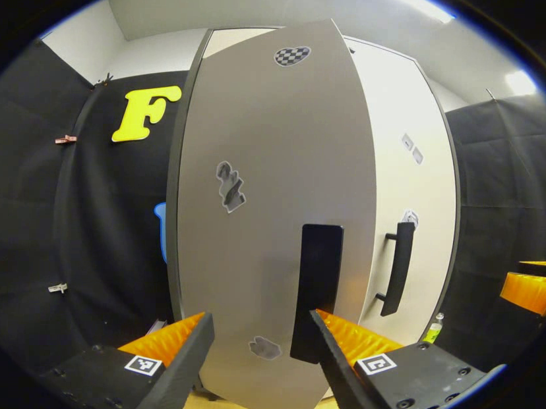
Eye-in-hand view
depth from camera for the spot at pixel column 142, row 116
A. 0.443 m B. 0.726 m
B
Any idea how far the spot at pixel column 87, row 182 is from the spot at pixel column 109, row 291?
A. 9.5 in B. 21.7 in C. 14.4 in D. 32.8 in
B
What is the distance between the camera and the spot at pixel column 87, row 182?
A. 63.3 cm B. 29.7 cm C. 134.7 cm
A
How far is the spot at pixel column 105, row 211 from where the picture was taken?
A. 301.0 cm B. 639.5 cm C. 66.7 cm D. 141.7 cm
C
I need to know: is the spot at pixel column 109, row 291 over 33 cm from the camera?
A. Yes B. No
A
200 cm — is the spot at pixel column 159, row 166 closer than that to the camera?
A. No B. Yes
B
